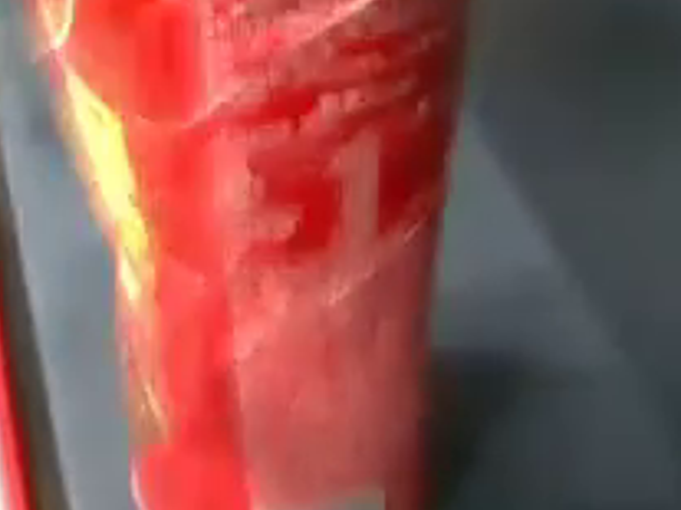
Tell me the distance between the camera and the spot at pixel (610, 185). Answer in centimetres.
The camera is separated from the spot at pixel (610, 185) by 28.9 centimetres.
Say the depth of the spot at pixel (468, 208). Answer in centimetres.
The scene depth at the spot at pixel (468, 208) is 28.3 centimetres.
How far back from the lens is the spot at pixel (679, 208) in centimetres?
The z-distance from the camera to the spot at pixel (679, 208) is 28.4 centimetres.
